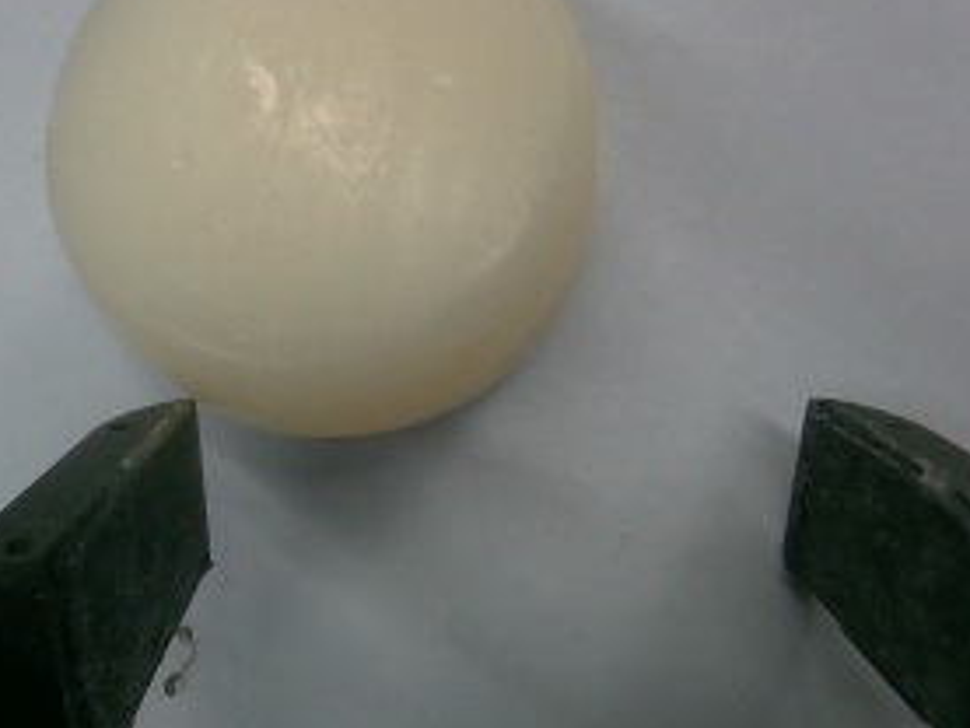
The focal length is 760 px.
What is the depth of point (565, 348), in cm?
10.8
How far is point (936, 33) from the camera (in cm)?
10.6
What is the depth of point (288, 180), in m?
0.079
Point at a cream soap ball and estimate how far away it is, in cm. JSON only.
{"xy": [320, 148], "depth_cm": 7.9}
